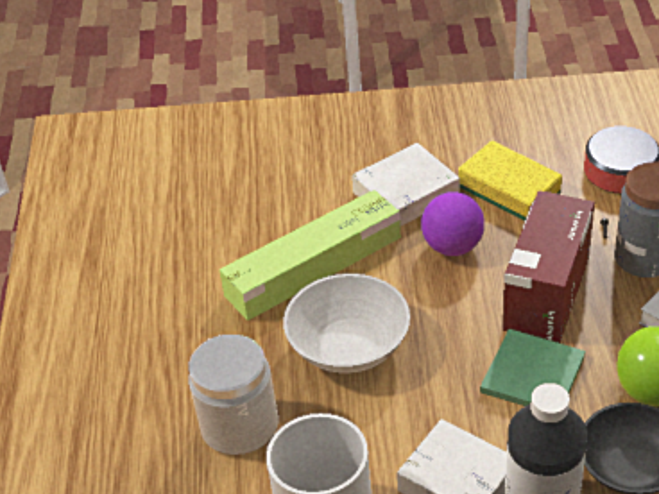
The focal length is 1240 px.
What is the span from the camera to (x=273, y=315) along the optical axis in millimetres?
1272

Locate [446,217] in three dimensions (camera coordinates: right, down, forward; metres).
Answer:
(0.120, -0.030, 1.271)

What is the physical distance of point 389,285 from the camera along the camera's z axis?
123.4cm

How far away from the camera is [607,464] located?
3.611 ft

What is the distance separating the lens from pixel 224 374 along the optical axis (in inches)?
43.11

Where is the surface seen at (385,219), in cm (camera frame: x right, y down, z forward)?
(5.9, -2.9, 130.8)

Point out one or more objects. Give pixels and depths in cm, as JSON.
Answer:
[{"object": "box", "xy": [407, 181], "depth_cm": 136.6}, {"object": "mug", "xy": [319, 468], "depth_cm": 110.6}, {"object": "jar", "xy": [233, 394], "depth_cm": 108.9}]

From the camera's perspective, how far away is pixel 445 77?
9.460 ft

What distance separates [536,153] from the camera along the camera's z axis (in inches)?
56.21

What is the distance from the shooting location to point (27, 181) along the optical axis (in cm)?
145.1

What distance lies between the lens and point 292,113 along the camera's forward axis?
4.954 ft

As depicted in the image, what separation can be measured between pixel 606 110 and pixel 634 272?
287 millimetres
